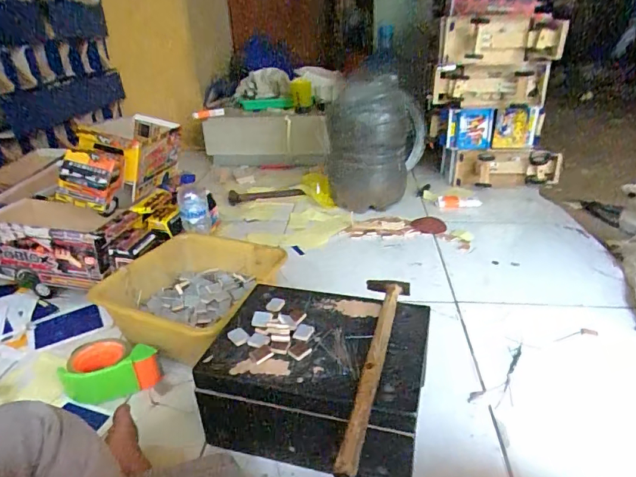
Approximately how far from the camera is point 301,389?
518mm

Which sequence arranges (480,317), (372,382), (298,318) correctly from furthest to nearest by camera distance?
(480,317)
(298,318)
(372,382)

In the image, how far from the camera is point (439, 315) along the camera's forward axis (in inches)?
32.34

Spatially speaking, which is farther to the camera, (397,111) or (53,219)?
(397,111)

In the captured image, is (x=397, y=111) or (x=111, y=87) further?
(x=111, y=87)

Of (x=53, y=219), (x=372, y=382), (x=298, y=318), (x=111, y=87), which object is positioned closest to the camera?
(x=372, y=382)

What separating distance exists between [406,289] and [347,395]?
0.728ft

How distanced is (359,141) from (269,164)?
472mm

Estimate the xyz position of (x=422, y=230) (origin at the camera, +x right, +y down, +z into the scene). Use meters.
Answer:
(0.278, -0.021, 1.160)

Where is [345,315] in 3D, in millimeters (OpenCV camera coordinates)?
(40, 113, 639)

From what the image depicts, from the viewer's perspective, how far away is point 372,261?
1059 mm

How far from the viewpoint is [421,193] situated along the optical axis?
1.406m

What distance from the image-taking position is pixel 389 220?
4.043 ft

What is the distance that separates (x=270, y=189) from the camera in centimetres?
142.3

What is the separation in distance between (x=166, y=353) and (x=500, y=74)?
125.9 cm

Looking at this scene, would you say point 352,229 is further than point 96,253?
Yes

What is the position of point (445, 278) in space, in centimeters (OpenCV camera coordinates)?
(28.1, 8.7, 96.0)

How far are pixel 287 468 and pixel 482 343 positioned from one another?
39.2 centimetres

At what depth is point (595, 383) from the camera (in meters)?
0.707

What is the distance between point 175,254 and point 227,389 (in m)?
0.410

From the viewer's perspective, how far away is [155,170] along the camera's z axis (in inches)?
41.07

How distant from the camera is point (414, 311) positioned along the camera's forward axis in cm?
62.7

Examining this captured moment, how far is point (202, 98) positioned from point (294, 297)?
1.323 meters
